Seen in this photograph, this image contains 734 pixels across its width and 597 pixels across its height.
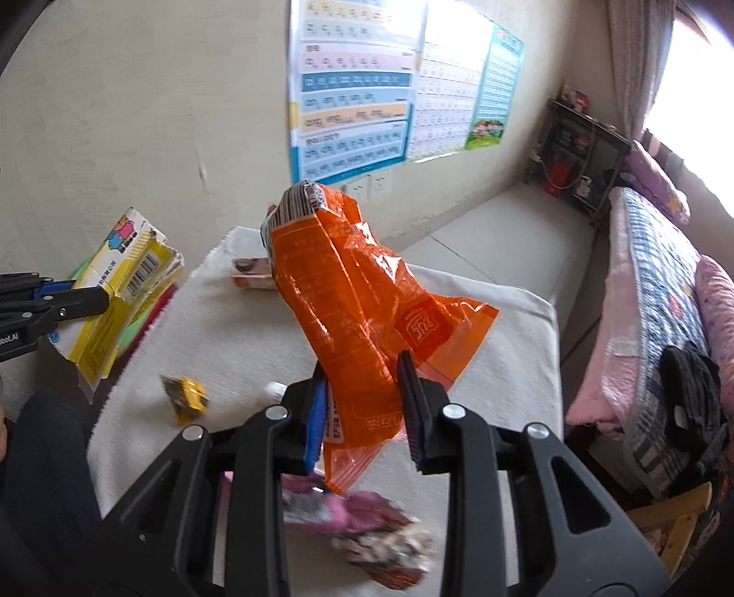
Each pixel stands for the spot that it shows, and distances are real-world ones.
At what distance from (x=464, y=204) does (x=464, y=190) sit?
0.300 feet

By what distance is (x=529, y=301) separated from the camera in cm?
38.3

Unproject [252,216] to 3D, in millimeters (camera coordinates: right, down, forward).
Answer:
(-251, -161, 581)

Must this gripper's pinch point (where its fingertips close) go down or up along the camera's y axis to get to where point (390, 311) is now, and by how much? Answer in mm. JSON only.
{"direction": "up", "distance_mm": 27}

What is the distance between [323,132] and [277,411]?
2.059ft

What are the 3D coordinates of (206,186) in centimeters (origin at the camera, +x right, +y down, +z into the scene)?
(-30.6, -19.7, 45.5)

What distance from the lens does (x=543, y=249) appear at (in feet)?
4.194

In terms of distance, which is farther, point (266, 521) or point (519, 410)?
point (519, 410)

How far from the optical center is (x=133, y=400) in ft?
0.756

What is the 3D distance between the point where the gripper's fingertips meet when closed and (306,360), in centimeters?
19.3

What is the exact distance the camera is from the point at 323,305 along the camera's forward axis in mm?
97

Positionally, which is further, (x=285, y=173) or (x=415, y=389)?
(x=285, y=173)

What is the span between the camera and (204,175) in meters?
0.438

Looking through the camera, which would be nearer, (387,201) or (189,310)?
(189,310)

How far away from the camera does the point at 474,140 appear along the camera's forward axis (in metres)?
1.031

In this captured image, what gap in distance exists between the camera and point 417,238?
1.165 m

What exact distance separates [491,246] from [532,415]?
1.105 metres

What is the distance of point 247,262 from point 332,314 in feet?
0.980

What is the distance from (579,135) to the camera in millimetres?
1457

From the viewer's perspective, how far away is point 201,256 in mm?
540

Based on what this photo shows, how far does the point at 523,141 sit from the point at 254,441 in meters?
1.977

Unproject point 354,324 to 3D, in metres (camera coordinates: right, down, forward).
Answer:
(-0.004, 0.013, 0.098)

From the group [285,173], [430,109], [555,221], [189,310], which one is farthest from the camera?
[555,221]

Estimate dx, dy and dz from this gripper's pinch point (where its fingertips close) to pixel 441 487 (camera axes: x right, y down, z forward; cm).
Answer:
(7.3, 15.8, 9.0)

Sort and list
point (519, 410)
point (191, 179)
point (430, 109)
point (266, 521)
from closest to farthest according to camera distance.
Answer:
point (266, 521), point (519, 410), point (191, 179), point (430, 109)

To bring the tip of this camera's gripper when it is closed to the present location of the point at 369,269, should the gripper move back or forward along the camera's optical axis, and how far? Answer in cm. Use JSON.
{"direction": "back", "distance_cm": 2.0}

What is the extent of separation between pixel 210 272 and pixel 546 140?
2.300m
